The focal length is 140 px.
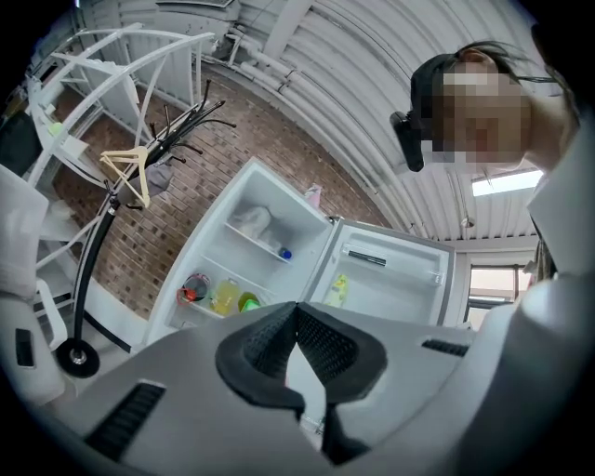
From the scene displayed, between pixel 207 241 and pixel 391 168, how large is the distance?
81.58 inches

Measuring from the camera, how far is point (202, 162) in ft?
2.934

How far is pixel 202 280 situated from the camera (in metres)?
0.566

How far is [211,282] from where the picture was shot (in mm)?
782

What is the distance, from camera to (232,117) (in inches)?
39.33

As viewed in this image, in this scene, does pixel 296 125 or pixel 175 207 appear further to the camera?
pixel 296 125

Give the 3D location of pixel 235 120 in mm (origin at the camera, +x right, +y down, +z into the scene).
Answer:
(-562, -1074, 1012)

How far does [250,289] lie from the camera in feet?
2.924

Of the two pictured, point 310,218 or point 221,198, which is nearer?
point 221,198

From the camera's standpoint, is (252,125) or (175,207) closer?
(175,207)

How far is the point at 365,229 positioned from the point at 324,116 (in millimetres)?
1301

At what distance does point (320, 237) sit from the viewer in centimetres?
69.1

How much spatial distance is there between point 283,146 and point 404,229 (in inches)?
86.38

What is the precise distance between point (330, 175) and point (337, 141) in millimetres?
374

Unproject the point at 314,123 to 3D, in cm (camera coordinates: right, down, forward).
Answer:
(18.1, -114.9, 118.4)

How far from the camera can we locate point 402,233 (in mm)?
487

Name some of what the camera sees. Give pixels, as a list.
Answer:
- white rack (112, 57)

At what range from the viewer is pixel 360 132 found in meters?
1.153
